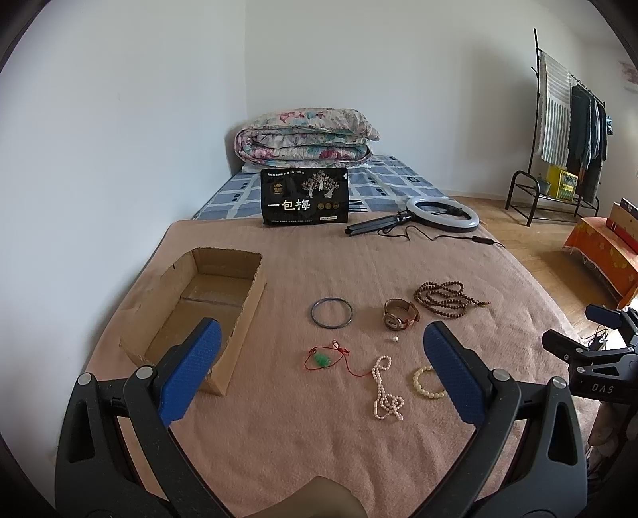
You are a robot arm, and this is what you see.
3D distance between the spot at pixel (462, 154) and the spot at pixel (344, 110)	118.9cm
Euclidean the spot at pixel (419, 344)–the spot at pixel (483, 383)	30.7cm
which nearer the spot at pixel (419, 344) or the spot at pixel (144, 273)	the spot at pixel (419, 344)
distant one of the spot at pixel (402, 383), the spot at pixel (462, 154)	the spot at pixel (462, 154)
